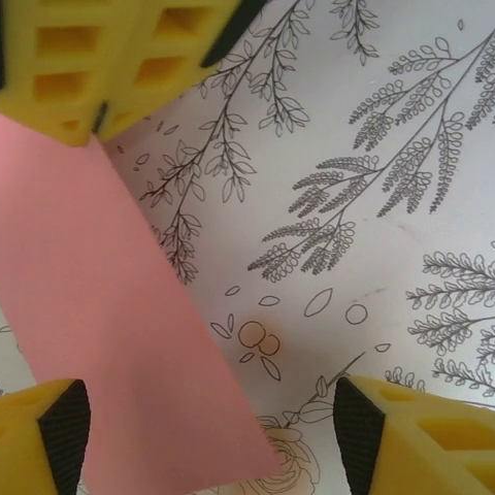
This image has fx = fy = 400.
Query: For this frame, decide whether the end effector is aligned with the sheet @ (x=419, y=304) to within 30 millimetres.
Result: No
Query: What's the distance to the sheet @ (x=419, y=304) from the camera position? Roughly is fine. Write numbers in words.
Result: One hundred fifteen millimetres
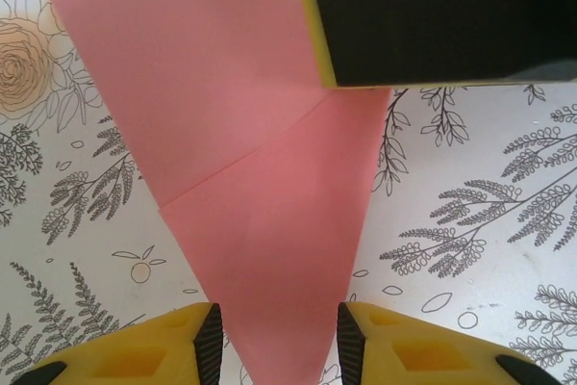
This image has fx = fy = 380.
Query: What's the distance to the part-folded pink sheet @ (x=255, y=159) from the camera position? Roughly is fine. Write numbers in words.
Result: One hundred thirty-eight millimetres
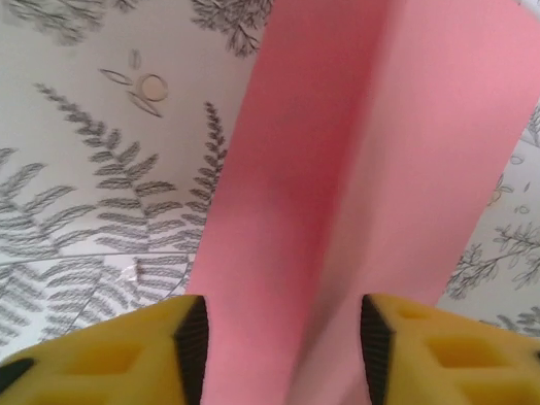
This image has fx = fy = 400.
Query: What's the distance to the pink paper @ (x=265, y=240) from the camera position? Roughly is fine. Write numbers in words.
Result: One hundred thirty millimetres
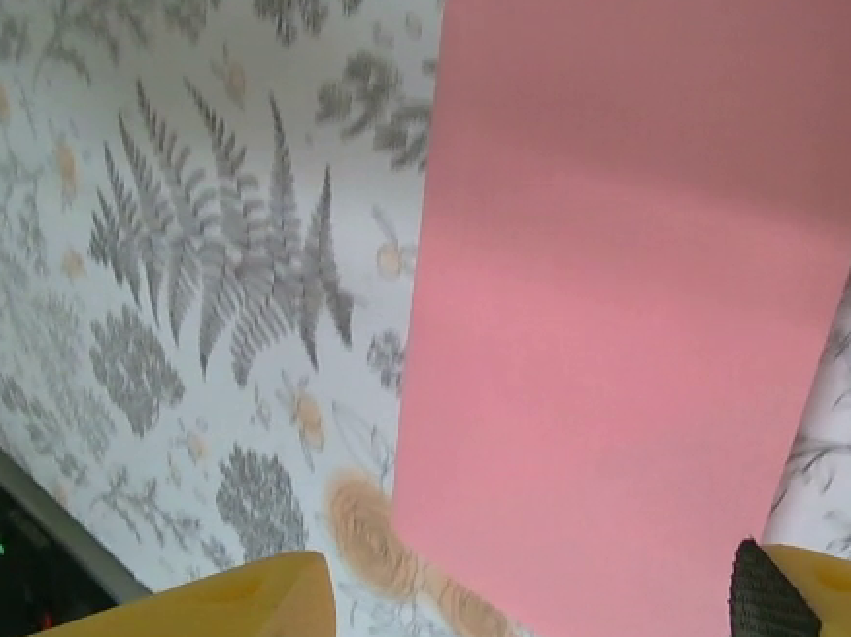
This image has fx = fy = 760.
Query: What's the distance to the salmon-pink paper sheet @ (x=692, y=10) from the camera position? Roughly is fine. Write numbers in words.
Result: One hundred thirty-two millimetres
